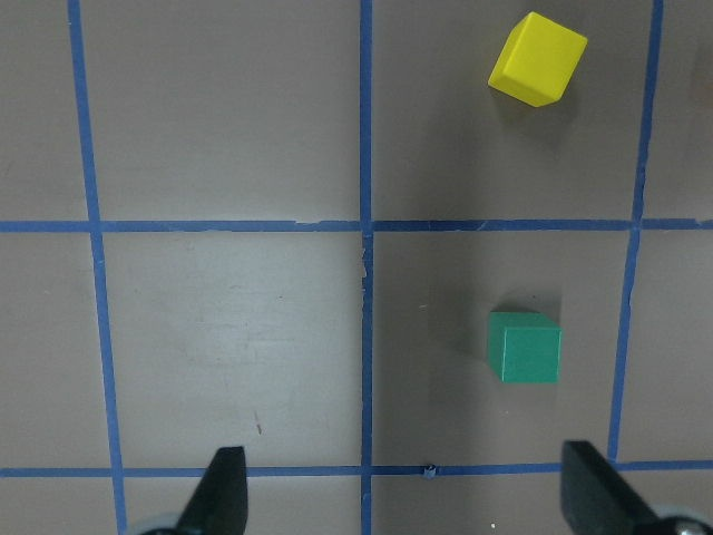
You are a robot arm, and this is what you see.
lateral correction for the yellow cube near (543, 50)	4.8 inches to the right
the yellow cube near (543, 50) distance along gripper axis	9.8 inches
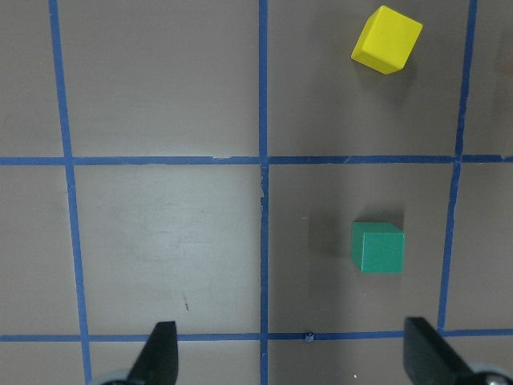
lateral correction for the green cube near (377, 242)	4.8 inches to the right
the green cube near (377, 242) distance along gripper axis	10.5 inches
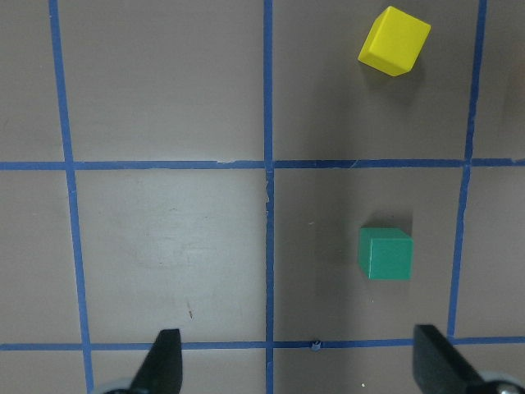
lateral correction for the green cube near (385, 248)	4.8 inches to the right
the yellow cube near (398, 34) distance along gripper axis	9.8 inches
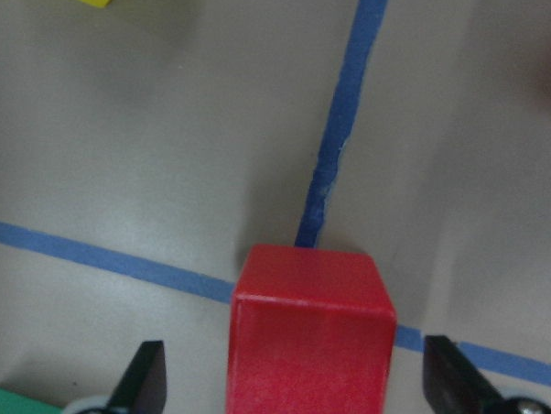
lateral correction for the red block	0.2 inches to the right
